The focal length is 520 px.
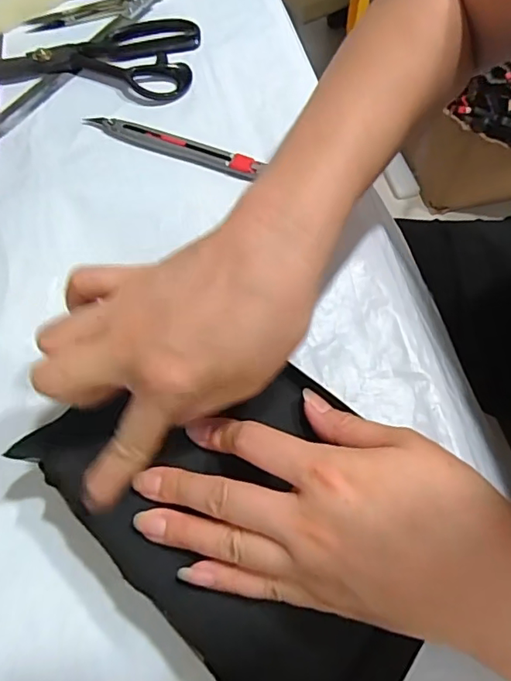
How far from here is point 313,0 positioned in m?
1.261

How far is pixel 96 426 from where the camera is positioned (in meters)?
0.297

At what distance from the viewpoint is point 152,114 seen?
1.368ft

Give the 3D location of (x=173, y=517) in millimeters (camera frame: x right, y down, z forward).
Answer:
(-38, 83, 273)

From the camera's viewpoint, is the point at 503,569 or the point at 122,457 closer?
the point at 503,569

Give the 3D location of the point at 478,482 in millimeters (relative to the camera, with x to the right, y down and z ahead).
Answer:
(94, 58, 220)

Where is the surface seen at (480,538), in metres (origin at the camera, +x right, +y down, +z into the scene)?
(0.087, 0.074, 0.204)

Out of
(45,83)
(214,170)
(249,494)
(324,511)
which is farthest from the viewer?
(45,83)

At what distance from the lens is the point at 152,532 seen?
27.3 centimetres

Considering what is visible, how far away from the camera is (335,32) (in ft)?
4.626

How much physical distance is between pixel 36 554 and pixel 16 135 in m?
0.310

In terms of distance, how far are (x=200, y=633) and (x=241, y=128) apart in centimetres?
33.7

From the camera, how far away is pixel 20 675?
0.927 ft

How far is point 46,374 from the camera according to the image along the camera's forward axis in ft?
0.829

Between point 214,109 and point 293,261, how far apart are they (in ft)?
0.808

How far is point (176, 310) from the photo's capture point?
0.241 metres

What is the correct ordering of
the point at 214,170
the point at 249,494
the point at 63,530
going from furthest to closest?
the point at 214,170
the point at 63,530
the point at 249,494

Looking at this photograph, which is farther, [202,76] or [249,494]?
[202,76]

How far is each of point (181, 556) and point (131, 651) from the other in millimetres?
56

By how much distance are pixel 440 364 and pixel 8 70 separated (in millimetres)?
432

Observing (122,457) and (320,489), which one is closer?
(320,489)

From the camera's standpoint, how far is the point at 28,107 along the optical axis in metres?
0.432

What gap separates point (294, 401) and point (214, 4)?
0.409 m
